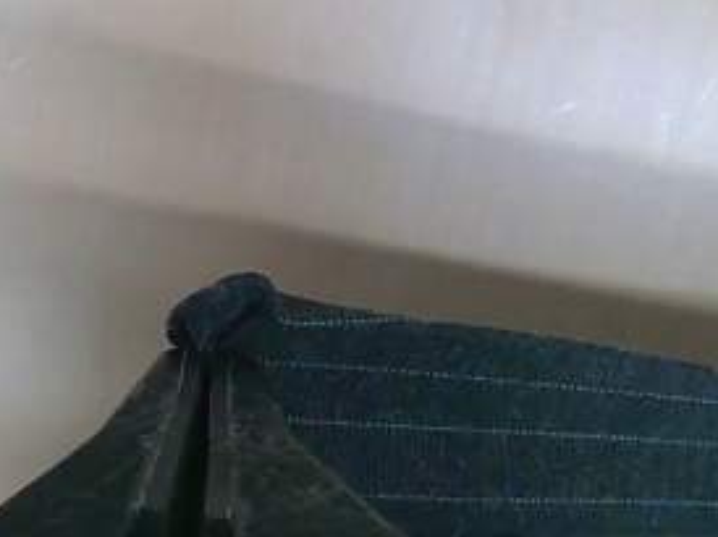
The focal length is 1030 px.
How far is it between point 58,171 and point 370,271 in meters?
0.067

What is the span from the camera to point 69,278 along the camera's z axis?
7.95 inches

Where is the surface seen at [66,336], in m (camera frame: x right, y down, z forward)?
(-0.060, 0.014, 0.204)

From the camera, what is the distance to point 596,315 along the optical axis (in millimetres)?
228

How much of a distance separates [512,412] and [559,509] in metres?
0.024

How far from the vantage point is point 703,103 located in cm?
22.1

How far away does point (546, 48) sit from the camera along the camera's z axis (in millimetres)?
211

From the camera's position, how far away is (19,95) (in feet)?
0.628

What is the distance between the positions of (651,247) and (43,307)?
129mm

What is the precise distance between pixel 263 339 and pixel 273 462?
0.086 meters

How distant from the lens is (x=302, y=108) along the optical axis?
204 mm

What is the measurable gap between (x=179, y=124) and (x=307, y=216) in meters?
0.032

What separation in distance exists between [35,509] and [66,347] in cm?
12.4

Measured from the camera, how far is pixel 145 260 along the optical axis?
204 mm

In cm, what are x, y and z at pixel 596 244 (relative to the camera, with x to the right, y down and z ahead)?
(5.0, -0.5, 22.4)

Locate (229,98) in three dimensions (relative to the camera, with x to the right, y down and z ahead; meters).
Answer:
(-0.026, -0.033, 0.200)

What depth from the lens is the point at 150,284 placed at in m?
0.206

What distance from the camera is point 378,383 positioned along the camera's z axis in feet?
0.645
